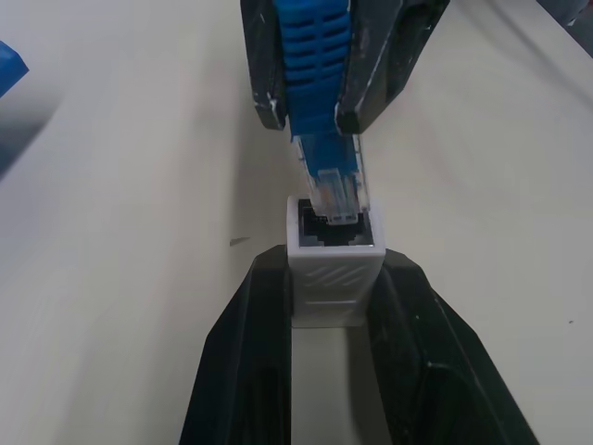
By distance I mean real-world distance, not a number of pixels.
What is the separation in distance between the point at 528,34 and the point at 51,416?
26.6cm

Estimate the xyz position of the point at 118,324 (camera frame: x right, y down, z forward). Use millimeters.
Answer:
(-49, 28, 100)

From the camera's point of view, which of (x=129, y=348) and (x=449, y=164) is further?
(x=449, y=164)

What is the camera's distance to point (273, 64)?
0.209 ft

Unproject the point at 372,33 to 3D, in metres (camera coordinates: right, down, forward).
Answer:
(0.013, -0.032, 0.060)

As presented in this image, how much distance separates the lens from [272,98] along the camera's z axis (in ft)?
0.205

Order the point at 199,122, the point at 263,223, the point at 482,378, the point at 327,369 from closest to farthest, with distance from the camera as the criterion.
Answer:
1. the point at 482,378
2. the point at 327,369
3. the point at 263,223
4. the point at 199,122

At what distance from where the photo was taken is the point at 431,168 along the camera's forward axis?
13.2cm

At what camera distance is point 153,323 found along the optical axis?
0.328ft

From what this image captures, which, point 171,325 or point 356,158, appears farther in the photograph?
point 171,325

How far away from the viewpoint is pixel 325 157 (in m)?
0.070

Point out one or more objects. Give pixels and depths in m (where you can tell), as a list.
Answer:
- white coupler [334,264]: 0.077 m
- blue cable [320,56]

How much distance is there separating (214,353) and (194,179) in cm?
8.5

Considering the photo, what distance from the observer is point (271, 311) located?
67 mm

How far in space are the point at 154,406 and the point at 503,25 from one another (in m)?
0.249

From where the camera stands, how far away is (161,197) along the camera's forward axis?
0.129 metres

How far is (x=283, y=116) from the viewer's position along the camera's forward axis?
0.214 ft

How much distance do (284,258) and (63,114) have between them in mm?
140
